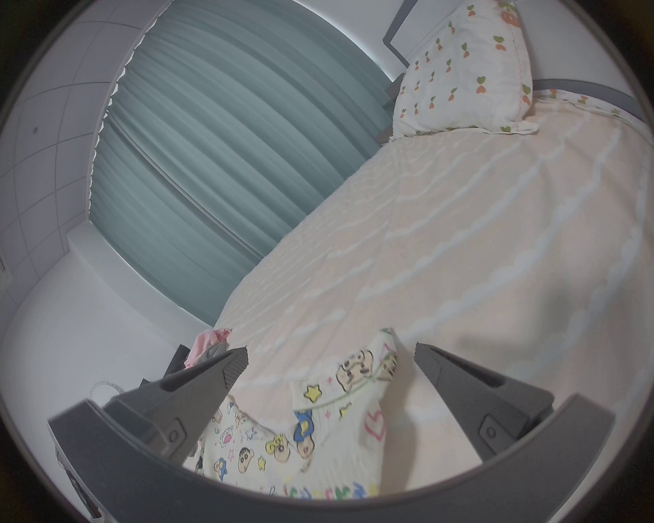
**please estimate depth for the surface at column 173, row 223
Measure in metres.**
approximately 1.333 m

**Report the depth value at the surface at column 310, row 394. Measure in metres.**
approximately 0.178 m

**Work out whether the surface at column 172, row 254 or the surface at column 396, row 192 is the more distant one.**
the surface at column 172, row 254

